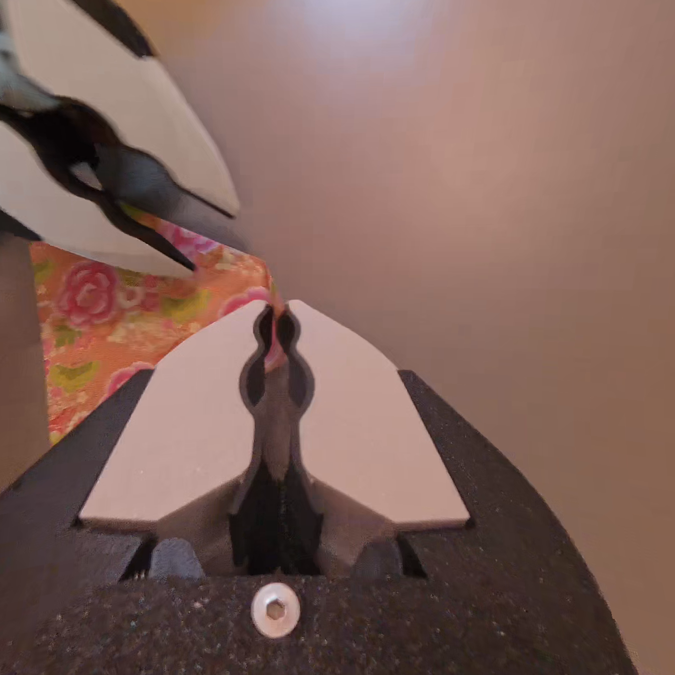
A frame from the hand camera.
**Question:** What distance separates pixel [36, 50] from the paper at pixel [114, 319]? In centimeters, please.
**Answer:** Estimated: 9.9 cm.

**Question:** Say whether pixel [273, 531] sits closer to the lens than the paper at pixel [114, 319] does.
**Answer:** yes

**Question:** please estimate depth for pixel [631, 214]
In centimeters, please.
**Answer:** Approximately 14.5 cm.

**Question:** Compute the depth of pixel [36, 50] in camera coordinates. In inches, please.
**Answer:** Somewhere near 4.4 in.

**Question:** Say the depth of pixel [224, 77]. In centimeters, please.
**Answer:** Close to 18.8 cm.

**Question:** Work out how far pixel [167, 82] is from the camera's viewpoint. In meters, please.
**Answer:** Approximately 0.125 m.

